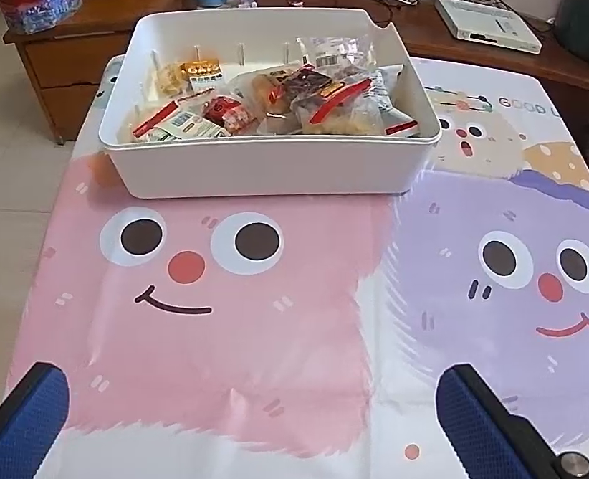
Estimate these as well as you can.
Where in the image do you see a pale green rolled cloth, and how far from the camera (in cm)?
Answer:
Not in frame.
Which has more distance from the camera: pixel (309, 436) or the white bin at (271, 173)?
Answer:
The white bin at (271, 173).
At which pixel can you see any snacks, and how far away, in cm?
Answer:
(286, 93), 43.8 cm
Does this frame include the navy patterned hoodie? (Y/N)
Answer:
N.
Pixel (531, 330) — depth (cm)?
Answer:
36.7 cm.
Estimate depth: pixel (139, 9). In cm, please.
Answer:
99.8 cm.
